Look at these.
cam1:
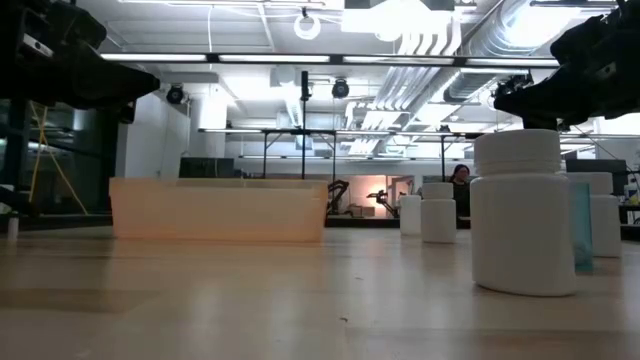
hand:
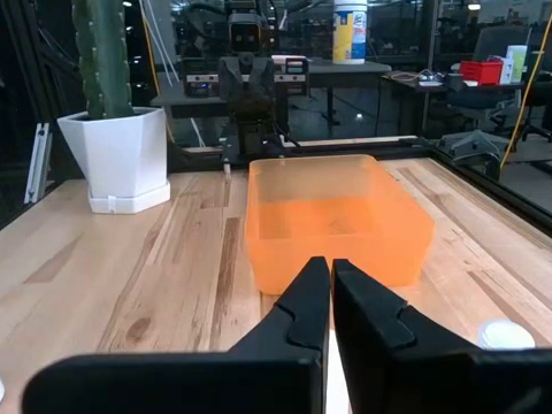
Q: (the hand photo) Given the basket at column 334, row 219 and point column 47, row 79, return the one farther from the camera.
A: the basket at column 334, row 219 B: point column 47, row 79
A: B
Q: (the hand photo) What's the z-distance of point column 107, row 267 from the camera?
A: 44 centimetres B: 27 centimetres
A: A
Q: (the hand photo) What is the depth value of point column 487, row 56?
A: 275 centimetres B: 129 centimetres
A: A
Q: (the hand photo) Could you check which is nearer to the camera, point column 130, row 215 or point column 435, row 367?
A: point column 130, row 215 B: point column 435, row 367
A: B
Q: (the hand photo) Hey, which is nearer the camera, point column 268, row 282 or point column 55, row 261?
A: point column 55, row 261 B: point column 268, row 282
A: B
